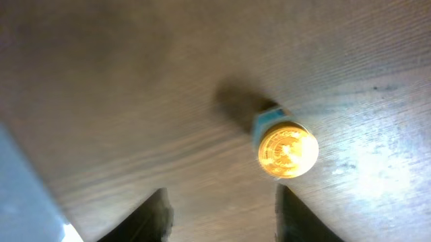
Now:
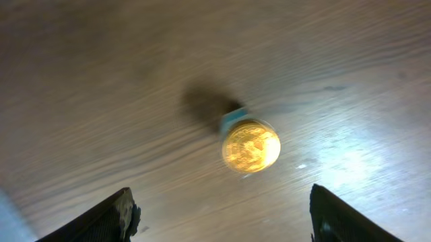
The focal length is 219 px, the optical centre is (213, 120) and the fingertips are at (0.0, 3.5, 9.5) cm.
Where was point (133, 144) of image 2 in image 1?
[164, 140]
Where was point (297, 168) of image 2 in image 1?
[333, 174]
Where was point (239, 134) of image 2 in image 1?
[274, 138]
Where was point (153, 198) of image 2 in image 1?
[181, 195]
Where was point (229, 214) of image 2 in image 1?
[258, 215]
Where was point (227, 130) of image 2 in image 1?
[262, 132]
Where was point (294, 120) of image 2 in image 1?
[335, 123]
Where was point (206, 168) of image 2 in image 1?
[238, 168]
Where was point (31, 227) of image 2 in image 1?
[66, 214]
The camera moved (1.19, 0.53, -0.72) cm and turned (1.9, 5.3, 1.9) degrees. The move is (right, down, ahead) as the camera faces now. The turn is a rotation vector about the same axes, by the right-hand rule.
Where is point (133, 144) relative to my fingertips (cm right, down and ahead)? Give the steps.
Match in image 1: (164, 140)
Lens distortion: small
With the camera's turn undone = (164, 140) rotated by (-1.9, -5.3, -1.9) degrees = (143, 150)
Parallax in x = 143 - 133 = 10 px
Pixels from centre = 143 - 213 = -70 px
Depth = (focal length * move right - pixels from centre * move ahead) / parallax = (219 * 1.19 - (-70) * (-0.72)) / 10 = (260.61 - 50.4) / 10 = 210.21 / 10 = 21.0 cm
Right of the camera = (x - centre x) * depth / focal length = (133 - 213) * 21.0 / 219 = -7.7 cm
Down from the camera = (y - centre y) * depth / focal length = (144 - 120) * 21.0 / 219 = 2.3 cm
Offset = (right, down, depth) - fingertips = (-7.7, 2.3, 21.0) - (0.0, 3.5, 9.5) = (-7.7, -1.2, 11.5) cm
Between the fingers? no
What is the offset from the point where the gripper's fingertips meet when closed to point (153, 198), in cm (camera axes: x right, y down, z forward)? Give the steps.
Match in image 1: (181, 195)
Lens distortion: small
With the camera's turn undone = (181, 195) rotated by (-1.9, -5.3, -1.9) degrees = (162, 206)
Parallax in x = 162 - 153 = 9 px, too small to triangulate
Depth by eye: about 22.9 cm
Right of the camera = (x - centre x) * depth / focal length = (153 - 213) * 22.9 / 219 = -6.3 cm
Down from the camera = (y - centre y) * depth / focal length = (198 - 120) * 22.9 / 219 = 8.2 cm
Offset = (right, down, depth) - fingertips = (-6.3, 8.2, 22.9) - (0.0, 3.5, 9.5) = (-6.3, 4.7, 13.4) cm
Between the fingers? no
